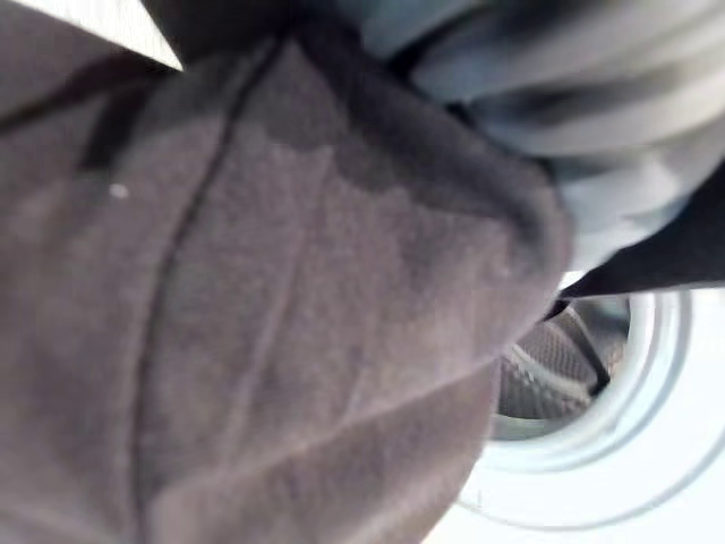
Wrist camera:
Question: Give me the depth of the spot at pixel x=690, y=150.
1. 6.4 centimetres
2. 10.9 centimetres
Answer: 1.

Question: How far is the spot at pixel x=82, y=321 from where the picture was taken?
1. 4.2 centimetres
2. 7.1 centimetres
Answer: 2.

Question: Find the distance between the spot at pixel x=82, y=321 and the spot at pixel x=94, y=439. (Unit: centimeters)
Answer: 2.4 centimetres.

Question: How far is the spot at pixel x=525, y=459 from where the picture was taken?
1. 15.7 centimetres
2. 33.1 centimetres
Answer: 2.

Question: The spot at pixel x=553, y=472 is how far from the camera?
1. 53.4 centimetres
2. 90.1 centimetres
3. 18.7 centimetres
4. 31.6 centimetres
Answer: 4.

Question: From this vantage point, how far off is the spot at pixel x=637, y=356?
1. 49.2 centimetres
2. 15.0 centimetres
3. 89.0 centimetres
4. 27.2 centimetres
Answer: 4.

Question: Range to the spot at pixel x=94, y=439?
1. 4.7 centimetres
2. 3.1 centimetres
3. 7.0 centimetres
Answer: 3.

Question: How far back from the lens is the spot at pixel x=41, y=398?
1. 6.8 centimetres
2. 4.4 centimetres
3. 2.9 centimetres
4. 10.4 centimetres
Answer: 1.

